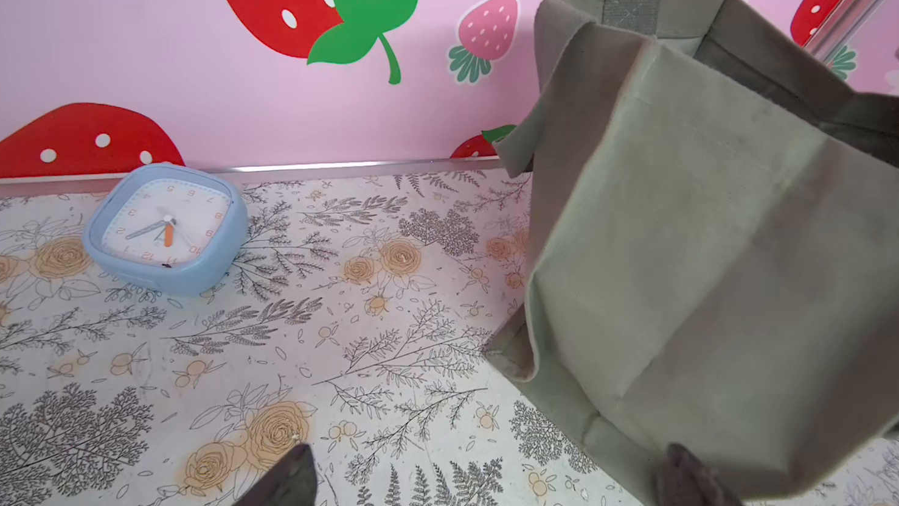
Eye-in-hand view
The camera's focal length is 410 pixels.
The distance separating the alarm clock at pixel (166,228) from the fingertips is 34.4 centimetres.
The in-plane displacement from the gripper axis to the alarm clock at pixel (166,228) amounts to 25.5 centimetres left and 5.7 centimetres down.
